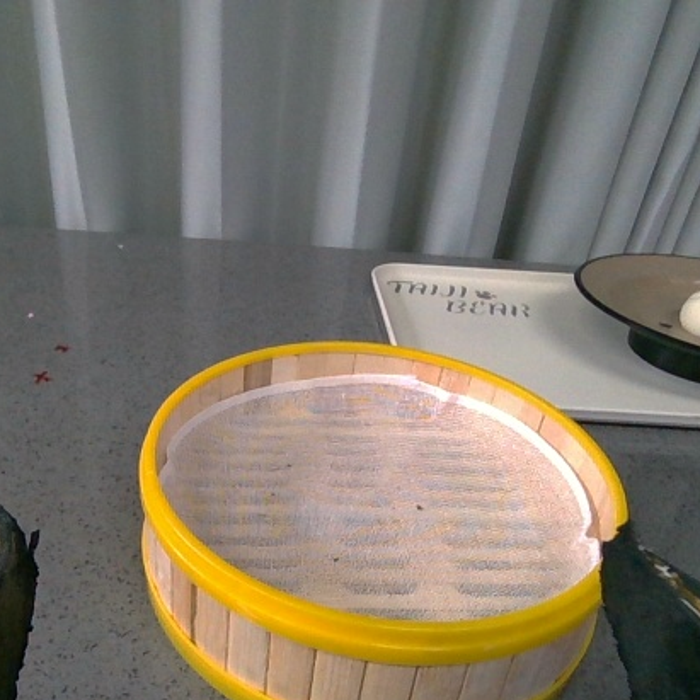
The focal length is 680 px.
Input: Report the horizontal and vertical correction that brings the gripper in line with the bamboo steamer.
Output: About 2.7 centimeters to the right and 12.7 centimeters down.
Input: how far is the bamboo steamer in front of gripper along the direction its pointing
Output: Around 8.1 centimeters to go.
